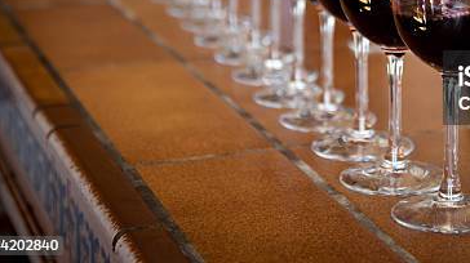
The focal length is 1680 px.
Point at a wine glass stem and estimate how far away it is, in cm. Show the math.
Position in the image: (451, 139)
Edges: (451, 72), (451, 200)
Size in the image = 200 - 72 = 128 px
Physical size: about 8.1 cm
Depth = focal length * physical size / size in the image = 1680 * 8.1 / 128 = 106.3 cm
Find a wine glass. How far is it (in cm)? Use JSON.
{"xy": [451, 18], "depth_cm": 103.9}
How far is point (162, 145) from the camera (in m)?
1.21
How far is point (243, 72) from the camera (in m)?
1.40
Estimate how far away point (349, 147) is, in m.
1.20
